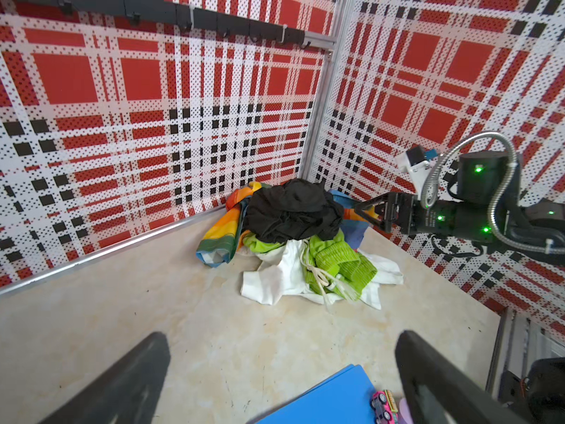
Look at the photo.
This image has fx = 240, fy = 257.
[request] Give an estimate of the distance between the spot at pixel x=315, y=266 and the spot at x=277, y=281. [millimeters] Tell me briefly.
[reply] About 86mm.
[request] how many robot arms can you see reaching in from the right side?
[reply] there is one robot arm on the right.
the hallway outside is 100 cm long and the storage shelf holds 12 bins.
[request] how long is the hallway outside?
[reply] the hallway outside is 100 cm long.
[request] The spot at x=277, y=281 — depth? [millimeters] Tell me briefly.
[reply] Around 502mm.
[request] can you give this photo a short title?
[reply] robot arm beside a laundry pile
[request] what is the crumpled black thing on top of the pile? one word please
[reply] cloth
